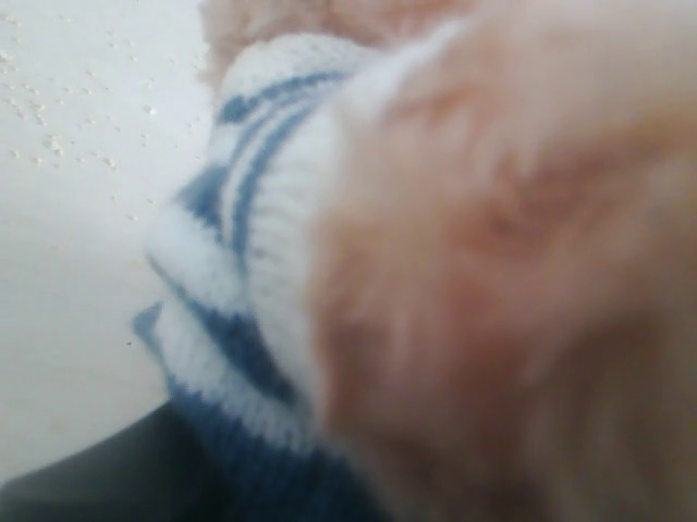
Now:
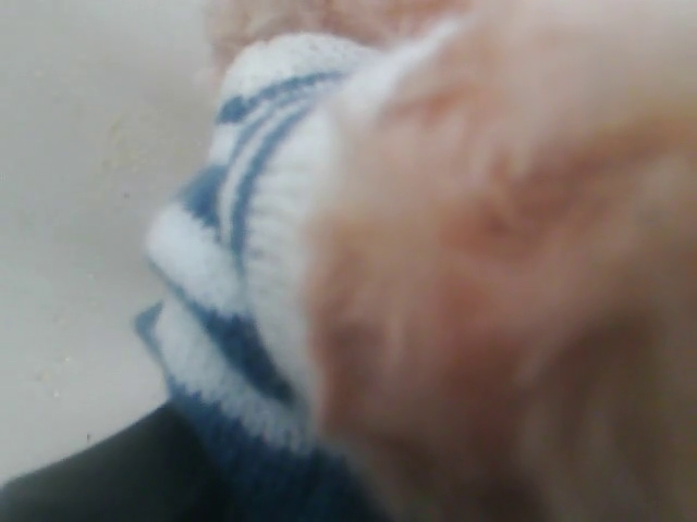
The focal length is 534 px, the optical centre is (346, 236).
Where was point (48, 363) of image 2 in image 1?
out of view
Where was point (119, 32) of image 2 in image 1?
out of view
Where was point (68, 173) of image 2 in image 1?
out of view
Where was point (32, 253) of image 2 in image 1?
out of view
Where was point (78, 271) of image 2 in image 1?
out of view
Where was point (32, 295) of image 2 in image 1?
out of view
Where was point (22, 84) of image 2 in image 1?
out of view
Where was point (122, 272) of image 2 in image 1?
out of view
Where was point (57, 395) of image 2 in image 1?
out of view
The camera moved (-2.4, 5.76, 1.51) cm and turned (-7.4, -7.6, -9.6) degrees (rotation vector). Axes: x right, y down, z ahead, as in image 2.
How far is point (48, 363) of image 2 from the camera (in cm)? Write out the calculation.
Same point in image 1: out of view, so can't triangulate
Depth by eye ≈ 16.8 cm
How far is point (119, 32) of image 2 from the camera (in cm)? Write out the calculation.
Same point in image 1: out of view, so can't triangulate
Depth by eye ≈ 18.9 cm
